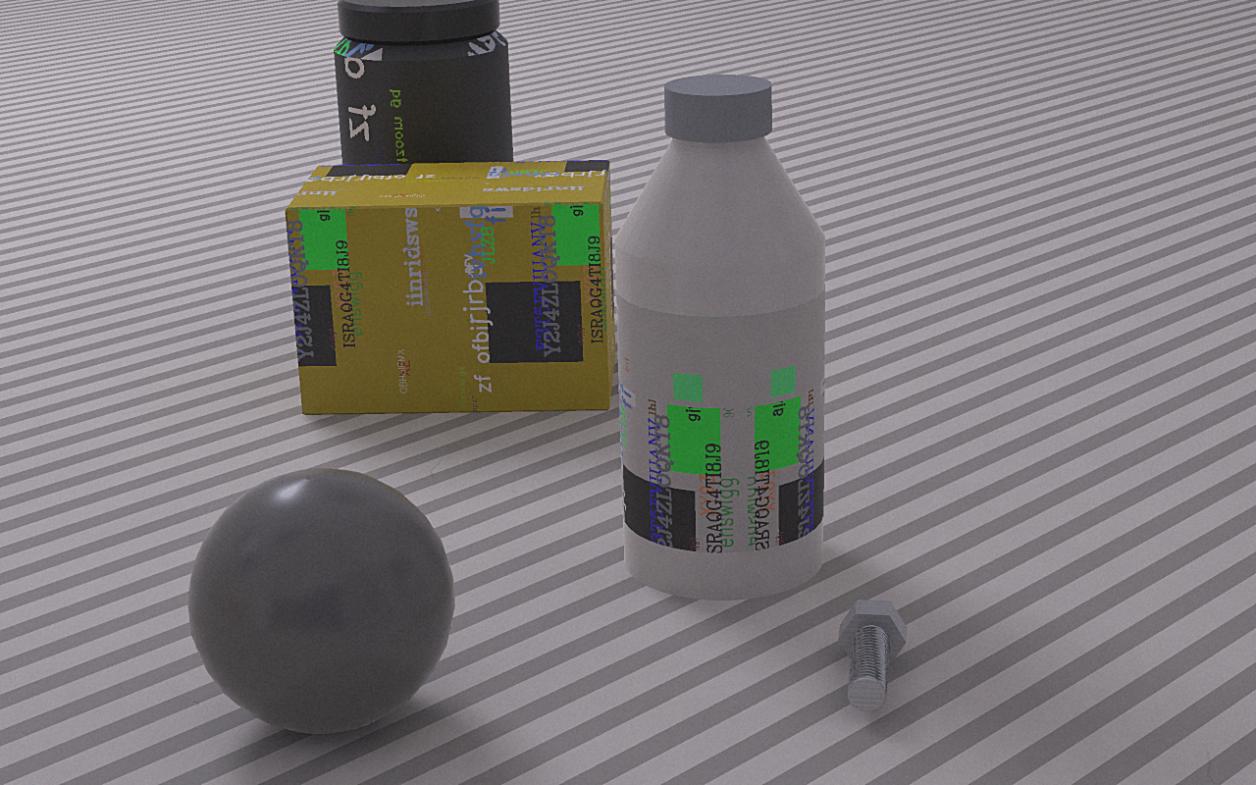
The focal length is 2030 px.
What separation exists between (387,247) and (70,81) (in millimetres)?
731

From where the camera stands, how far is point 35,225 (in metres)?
1.01

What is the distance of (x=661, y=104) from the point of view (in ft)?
4.09

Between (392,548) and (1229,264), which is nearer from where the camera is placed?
(392,548)

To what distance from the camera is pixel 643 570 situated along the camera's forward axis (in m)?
0.59

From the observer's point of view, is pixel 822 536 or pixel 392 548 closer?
pixel 392 548

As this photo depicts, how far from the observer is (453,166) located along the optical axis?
76.7cm

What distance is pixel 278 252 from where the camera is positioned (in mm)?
950

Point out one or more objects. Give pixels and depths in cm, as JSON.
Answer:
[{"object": "box", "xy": [453, 287], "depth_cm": 72.2}, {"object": "bolt", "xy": [870, 650], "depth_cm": 52.6}]

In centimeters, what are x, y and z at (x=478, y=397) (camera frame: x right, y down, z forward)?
(-5.4, 0.2, 73.6)

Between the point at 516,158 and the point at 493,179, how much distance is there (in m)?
0.38

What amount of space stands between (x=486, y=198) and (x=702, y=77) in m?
0.16

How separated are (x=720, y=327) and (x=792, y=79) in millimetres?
778

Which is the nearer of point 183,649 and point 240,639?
point 240,639

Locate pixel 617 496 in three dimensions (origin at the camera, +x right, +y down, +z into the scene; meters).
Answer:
(-0.003, 0.034, 0.661)

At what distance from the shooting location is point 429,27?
30.68 inches

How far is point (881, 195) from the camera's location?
3.348ft

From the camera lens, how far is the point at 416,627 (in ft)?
1.62
